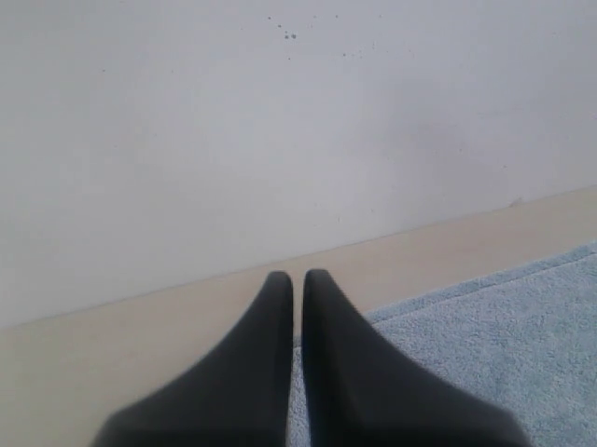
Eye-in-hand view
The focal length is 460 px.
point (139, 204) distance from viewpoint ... 66.8 centimetres
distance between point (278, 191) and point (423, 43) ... 28.7 centimetres
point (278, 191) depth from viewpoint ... 68.0 centimetres
